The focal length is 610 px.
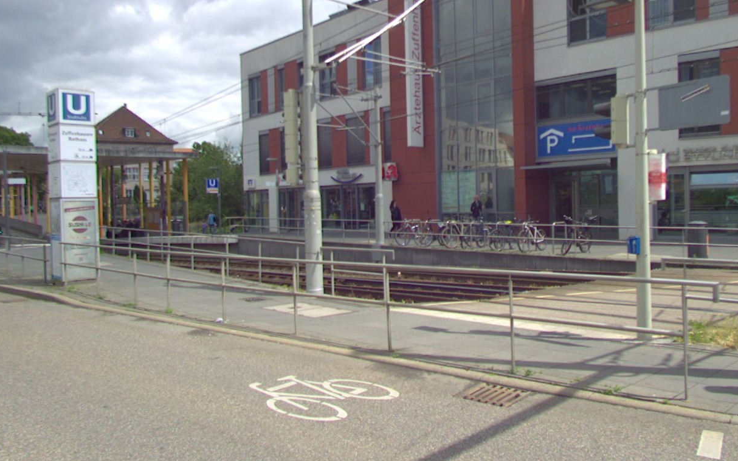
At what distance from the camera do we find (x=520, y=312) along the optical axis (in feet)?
32.1

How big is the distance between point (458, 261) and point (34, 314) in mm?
13301

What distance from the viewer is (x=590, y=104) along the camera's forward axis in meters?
23.9

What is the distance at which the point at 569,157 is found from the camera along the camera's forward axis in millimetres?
24504

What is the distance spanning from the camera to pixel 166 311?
10093mm

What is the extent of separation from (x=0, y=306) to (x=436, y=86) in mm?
21209

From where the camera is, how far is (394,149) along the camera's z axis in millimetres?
30164

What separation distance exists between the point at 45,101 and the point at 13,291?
3.93 metres

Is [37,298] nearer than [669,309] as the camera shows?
No

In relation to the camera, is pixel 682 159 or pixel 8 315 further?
pixel 682 159

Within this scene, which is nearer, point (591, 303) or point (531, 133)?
point (591, 303)

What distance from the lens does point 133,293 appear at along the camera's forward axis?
40.0 ft

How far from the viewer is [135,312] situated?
9.89 m

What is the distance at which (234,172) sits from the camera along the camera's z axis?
6258 cm

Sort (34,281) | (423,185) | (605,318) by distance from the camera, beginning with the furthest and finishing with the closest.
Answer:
(423,185)
(34,281)
(605,318)

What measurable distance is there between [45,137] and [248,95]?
30.4 metres

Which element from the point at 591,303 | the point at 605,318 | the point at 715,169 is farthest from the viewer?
the point at 715,169

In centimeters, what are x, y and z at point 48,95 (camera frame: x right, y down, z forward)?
(-677, -278, 1282)

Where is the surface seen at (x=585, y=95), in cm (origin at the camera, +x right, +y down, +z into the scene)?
(863, -523, 2383)

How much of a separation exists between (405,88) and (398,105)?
87 cm

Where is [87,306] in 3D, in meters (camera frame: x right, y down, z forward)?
(-4.87, 1.27, 10.61)

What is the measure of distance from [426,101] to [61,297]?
2055cm

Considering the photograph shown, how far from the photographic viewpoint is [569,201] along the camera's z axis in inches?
1078
